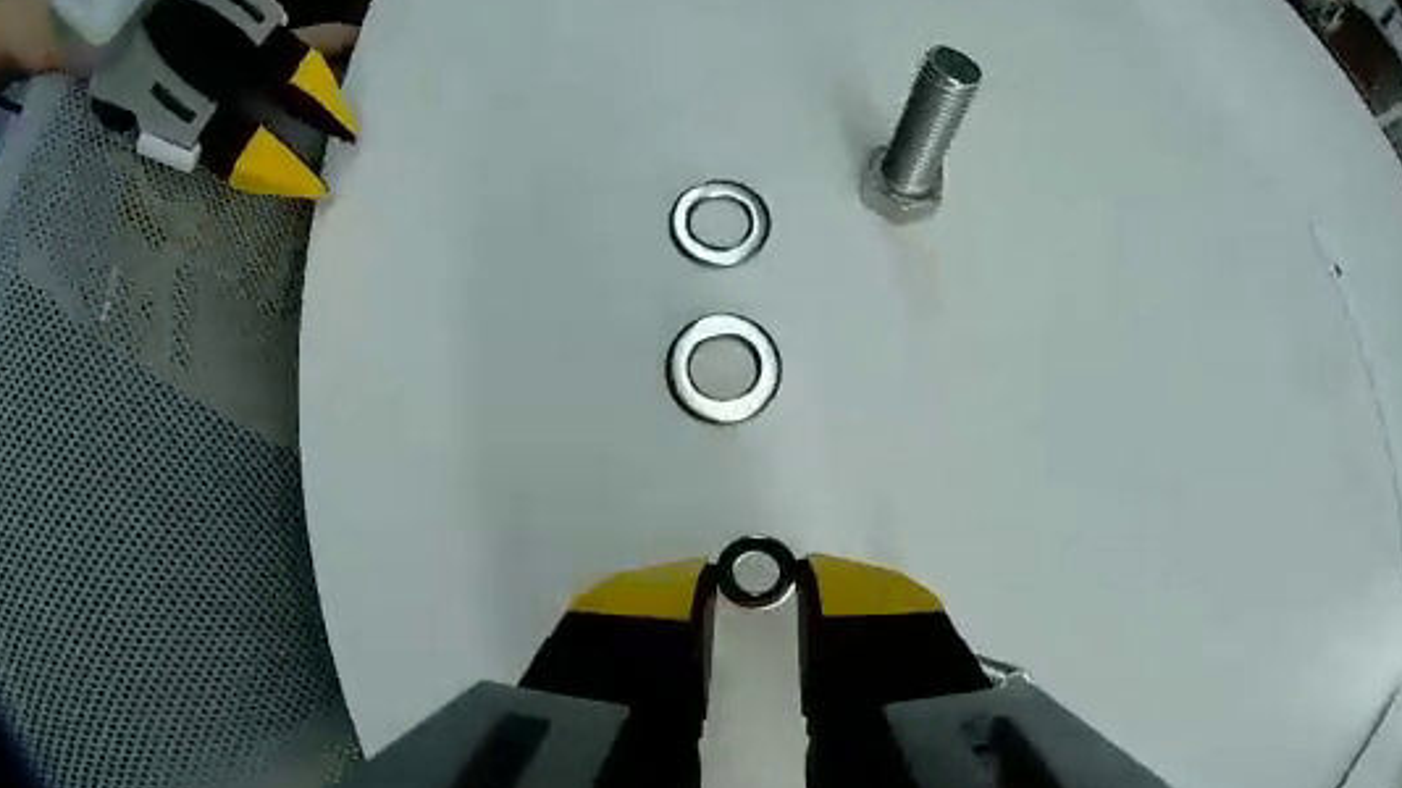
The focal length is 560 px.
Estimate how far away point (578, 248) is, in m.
0.191
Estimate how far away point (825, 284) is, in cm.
18.7
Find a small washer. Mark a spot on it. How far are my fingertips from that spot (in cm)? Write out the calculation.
Where the fingertips would meet: pixel (779, 544), depth ~ 12.8 cm
Small washer: pixel (736, 411), depth ~ 16.9 cm
Forward = object depth - fingertip depth = 16.9 - 12.8 = 4.1 cm
Right of the fingertips ~ -1.0 cm
Down from the fingertips ~ -2.7 cm
Distance = sqrt(forward**2 + right**2 + down**2) = sqrt(4.1**2 + (-1.0)**2 + (-2.7)**2) = 5.0 cm
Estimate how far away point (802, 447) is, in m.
0.165
